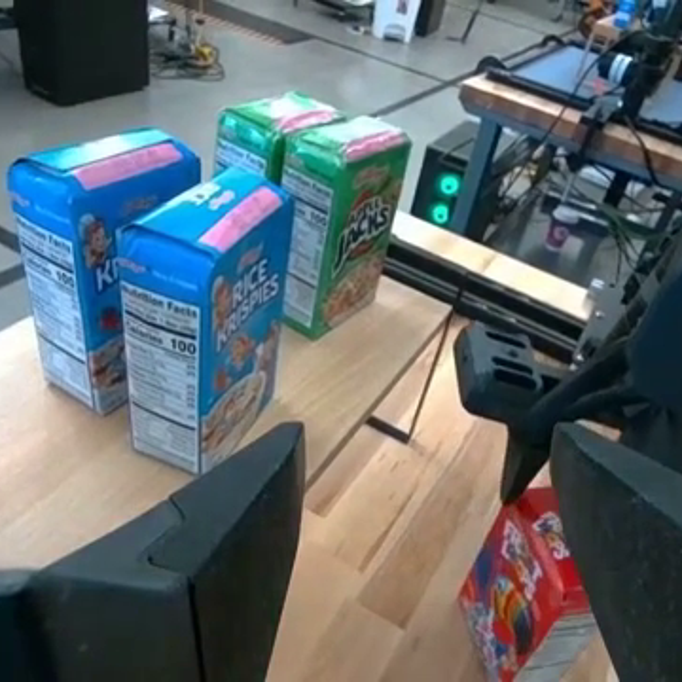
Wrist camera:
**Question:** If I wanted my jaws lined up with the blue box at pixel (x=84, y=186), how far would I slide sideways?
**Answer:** 5.1 in to the left

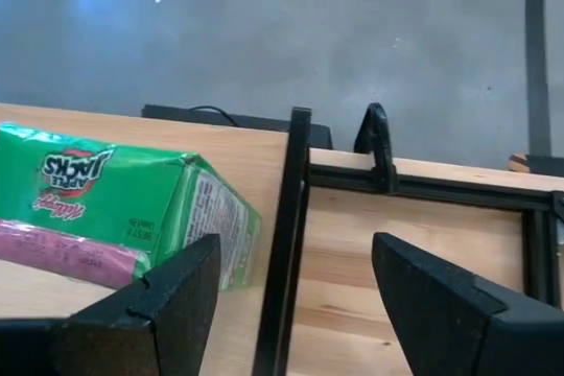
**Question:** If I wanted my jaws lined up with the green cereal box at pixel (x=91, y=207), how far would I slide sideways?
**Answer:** 2.4 in to the left

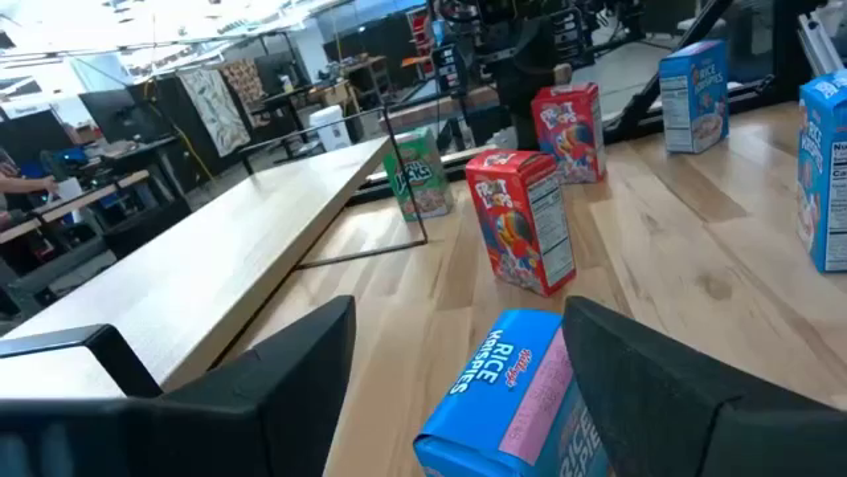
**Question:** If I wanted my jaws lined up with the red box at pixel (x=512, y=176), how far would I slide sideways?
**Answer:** 2.3 in to the right

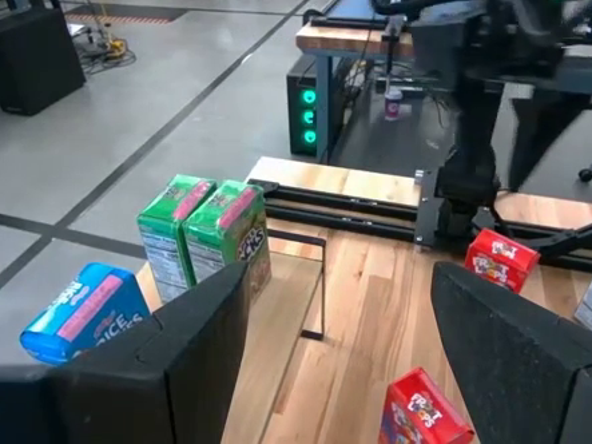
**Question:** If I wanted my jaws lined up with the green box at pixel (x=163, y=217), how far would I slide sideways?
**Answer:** 5.3 in to the left

